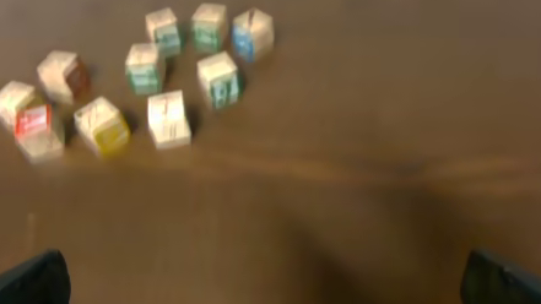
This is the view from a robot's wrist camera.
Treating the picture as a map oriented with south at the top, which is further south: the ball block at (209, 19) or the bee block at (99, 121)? the ball block
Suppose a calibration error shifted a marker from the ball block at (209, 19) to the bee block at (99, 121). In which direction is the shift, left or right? left
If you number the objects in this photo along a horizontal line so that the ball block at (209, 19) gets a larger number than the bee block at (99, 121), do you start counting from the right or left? left
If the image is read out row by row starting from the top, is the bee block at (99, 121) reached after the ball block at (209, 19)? yes
